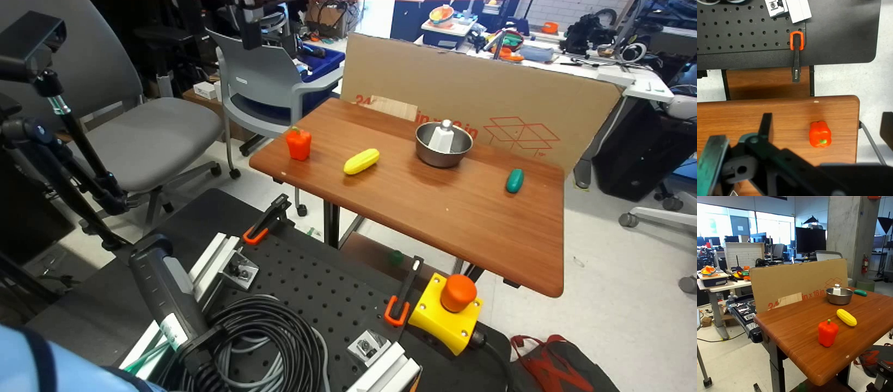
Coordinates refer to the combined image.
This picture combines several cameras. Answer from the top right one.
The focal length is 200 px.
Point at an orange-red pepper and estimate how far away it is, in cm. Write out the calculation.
Location: (820, 134)
Endpoints: (820, 121), (820, 147)
Size in the image = 147 - 121 = 26 px
True size ≈ 5.8 cm
Depth = focal length × true size / size in the image = 200 × 5.8 / 26 = 44.6 cm
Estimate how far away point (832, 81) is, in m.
1.330
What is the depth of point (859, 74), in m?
1.312
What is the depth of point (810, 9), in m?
0.408
